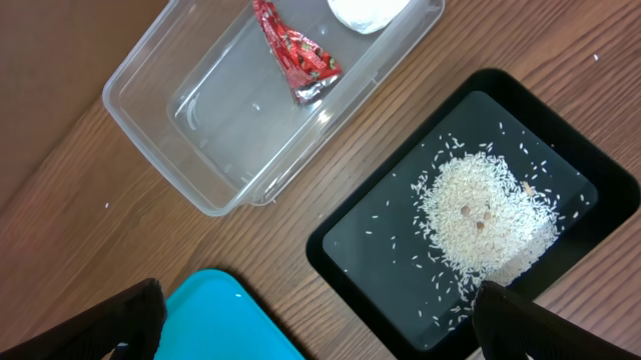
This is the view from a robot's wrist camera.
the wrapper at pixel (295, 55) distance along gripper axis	0.322 metres.
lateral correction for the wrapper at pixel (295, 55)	Left.
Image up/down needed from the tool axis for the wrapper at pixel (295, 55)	Up.
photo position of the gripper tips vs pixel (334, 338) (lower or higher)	Higher.
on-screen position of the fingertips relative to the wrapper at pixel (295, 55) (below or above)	Below.
